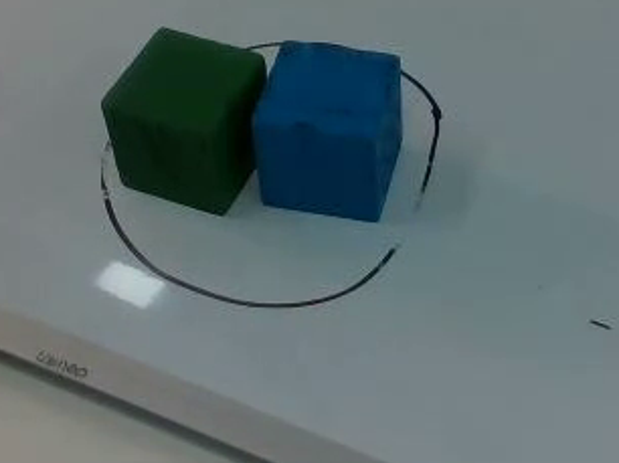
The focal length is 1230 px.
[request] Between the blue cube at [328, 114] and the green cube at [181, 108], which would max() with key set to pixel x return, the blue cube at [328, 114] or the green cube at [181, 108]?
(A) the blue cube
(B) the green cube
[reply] (A)
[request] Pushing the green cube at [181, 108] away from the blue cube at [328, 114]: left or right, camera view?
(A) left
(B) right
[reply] (A)
